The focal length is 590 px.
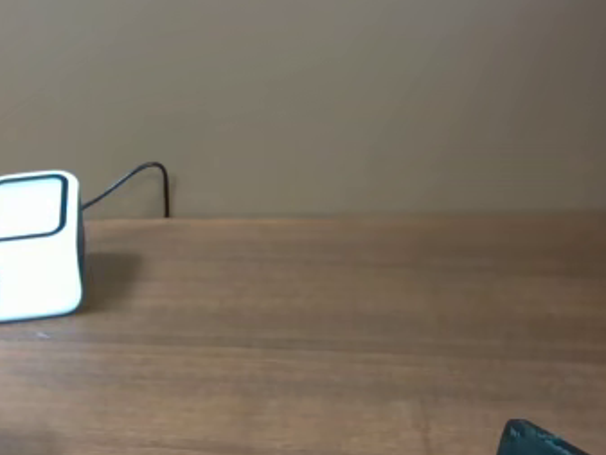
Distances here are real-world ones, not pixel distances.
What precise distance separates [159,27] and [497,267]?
0.377 meters

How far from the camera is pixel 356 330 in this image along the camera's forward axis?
446 mm

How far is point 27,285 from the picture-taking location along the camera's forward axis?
43.7cm

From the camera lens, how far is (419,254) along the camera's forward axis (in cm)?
55.8

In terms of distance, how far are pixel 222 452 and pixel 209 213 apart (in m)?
0.338

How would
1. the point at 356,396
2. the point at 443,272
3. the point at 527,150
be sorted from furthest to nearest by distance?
the point at 527,150 > the point at 443,272 > the point at 356,396

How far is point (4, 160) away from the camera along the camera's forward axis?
59.7cm

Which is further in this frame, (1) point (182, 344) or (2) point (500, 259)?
(2) point (500, 259)

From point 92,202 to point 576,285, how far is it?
0.472 metres

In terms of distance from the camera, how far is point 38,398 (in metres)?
0.368

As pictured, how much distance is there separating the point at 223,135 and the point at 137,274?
0.171 meters

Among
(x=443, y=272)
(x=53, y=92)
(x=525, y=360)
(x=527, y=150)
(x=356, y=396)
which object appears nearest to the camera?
(x=356, y=396)

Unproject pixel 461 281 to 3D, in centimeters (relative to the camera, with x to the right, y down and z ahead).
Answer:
(13.0, 4.5, 51.5)

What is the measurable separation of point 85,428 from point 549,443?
1.058ft

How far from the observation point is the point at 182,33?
0.545 metres

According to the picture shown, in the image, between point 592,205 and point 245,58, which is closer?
point 245,58

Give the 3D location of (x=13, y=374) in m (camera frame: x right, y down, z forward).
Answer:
(-0.206, 0.105, 0.388)

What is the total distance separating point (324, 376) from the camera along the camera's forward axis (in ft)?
1.303

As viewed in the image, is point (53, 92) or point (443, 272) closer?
point (443, 272)

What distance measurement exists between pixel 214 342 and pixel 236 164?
23.4 cm

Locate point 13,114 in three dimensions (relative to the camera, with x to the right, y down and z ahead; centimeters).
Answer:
(-30.3, -11.9, 57.4)

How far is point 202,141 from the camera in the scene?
1.951ft

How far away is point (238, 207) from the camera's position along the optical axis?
63.1 centimetres
